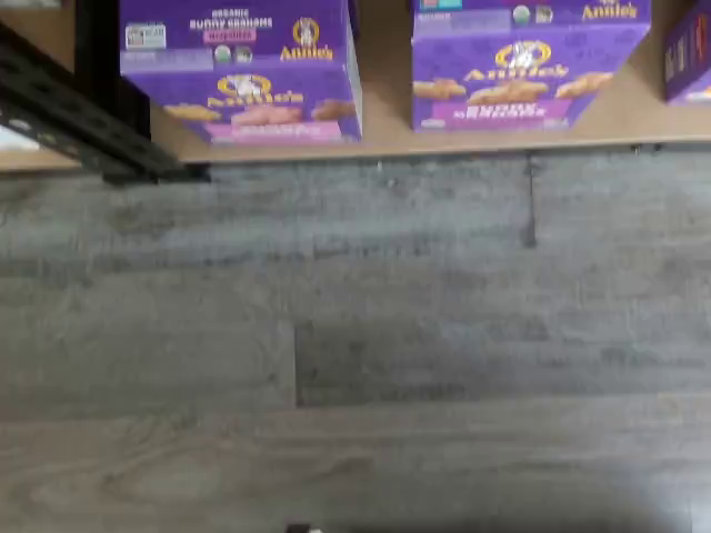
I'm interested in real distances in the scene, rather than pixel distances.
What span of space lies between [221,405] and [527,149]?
39.2cm

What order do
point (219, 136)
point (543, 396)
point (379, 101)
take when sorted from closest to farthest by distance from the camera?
1. point (219, 136)
2. point (379, 101)
3. point (543, 396)

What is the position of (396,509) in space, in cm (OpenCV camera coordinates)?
(2.9, 21.9, 64.0)

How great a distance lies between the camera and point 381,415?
648mm

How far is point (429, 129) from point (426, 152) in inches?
1.10

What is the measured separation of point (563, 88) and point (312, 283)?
11.85 inches

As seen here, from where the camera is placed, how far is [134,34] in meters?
0.40

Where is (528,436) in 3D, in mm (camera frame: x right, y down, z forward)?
(154, 150, 635)

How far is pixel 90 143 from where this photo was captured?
54.4cm

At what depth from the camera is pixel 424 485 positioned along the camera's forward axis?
2.097ft

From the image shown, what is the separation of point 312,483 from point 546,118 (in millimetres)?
396

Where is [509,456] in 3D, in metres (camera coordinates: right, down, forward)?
(0.136, 0.168, 0.635)

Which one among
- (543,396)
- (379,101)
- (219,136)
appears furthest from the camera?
(543,396)

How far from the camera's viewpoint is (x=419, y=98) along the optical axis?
500 millimetres

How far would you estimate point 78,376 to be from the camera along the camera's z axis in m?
0.67

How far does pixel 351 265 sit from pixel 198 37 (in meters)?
0.30

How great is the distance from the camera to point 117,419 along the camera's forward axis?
66.7 centimetres

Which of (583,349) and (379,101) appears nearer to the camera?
(379,101)

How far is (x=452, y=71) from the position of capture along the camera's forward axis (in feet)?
1.47

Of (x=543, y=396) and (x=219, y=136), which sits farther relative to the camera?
(x=543, y=396)

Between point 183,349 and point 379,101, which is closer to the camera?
point 379,101

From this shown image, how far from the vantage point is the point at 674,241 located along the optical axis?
2.108 ft

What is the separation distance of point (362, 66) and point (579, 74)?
0.21 metres
